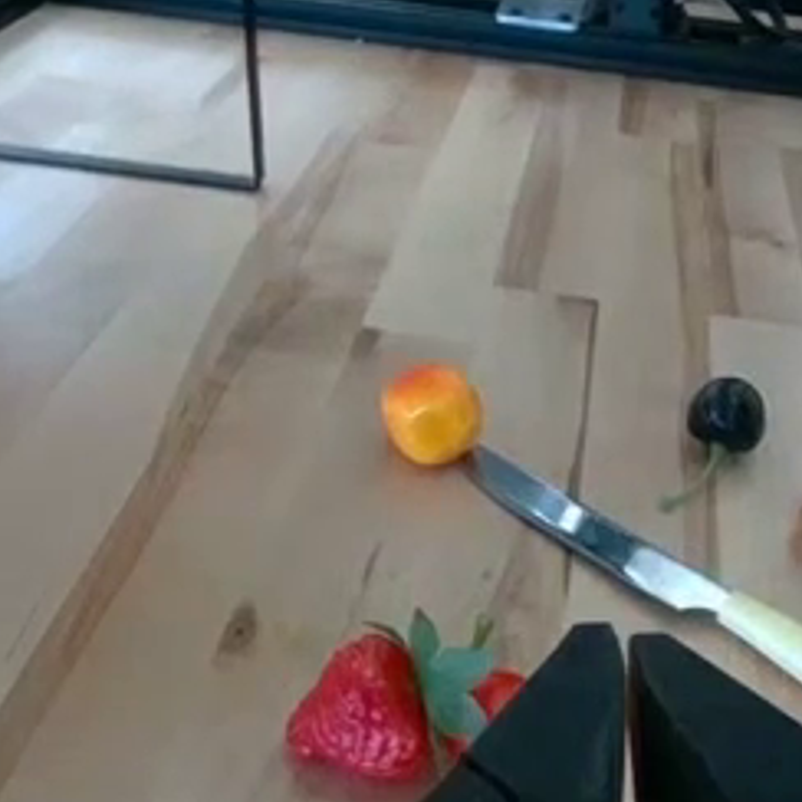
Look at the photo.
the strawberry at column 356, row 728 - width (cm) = 2.7
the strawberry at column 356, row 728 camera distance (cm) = 23.4
